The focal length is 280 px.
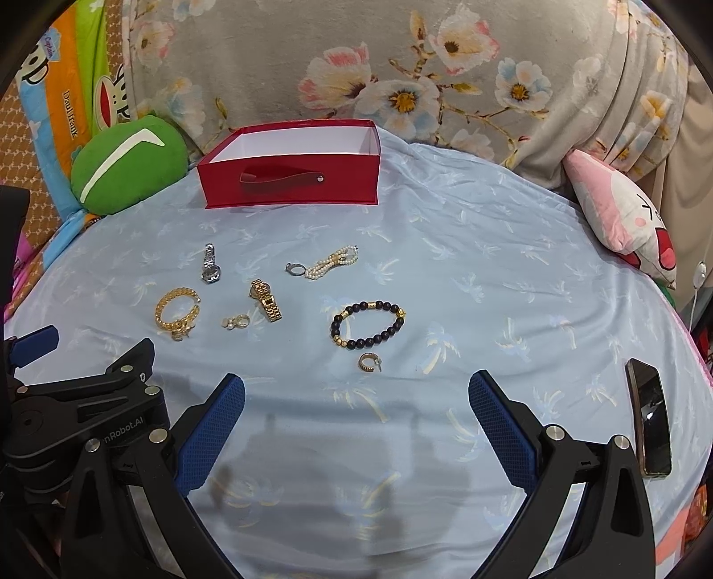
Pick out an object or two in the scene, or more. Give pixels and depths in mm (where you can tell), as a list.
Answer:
- red box [292,177]: 406 mm
- phone [648,421]
- bed [512,249]: 387 mm

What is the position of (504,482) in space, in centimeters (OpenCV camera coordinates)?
(10.9, 13.6, 15.0)

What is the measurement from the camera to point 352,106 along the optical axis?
572 millimetres

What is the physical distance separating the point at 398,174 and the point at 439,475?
1.754ft

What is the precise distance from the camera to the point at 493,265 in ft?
1.142

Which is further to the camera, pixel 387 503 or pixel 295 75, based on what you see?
pixel 295 75

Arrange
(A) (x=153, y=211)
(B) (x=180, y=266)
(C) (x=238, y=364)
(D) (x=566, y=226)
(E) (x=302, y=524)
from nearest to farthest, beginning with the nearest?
(E) (x=302, y=524) < (C) (x=238, y=364) < (B) (x=180, y=266) < (A) (x=153, y=211) < (D) (x=566, y=226)

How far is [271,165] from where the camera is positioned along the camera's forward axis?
1.311 ft

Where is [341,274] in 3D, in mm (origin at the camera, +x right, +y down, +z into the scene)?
(-19, -28, 315)

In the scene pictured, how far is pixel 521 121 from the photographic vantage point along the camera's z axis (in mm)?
520

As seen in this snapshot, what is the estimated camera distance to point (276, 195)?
0.441m

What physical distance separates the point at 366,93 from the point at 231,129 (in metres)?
0.373

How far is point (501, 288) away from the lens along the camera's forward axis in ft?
1.025

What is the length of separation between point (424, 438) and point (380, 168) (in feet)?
1.775

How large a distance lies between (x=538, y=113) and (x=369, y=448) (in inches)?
32.37

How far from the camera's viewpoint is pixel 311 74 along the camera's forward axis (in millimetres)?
491

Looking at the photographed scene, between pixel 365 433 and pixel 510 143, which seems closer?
pixel 365 433

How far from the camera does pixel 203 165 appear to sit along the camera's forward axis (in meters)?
0.385
